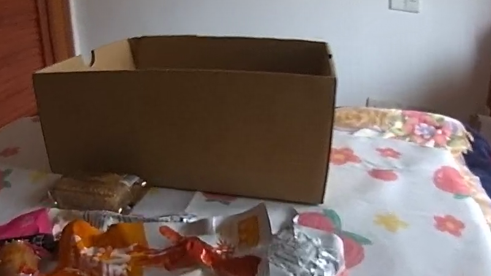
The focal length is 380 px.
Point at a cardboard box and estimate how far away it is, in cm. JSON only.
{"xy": [187, 127], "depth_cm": 34.1}
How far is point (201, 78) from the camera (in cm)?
31.4
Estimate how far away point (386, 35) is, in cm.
171.5
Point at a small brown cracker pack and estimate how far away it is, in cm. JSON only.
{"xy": [96, 190], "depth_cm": 34.4}
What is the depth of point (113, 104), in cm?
35.1
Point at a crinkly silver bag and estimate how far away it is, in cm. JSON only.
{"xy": [307, 262], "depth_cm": 23.3}
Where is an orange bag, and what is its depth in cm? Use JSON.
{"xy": [108, 262], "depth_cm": 23.7}
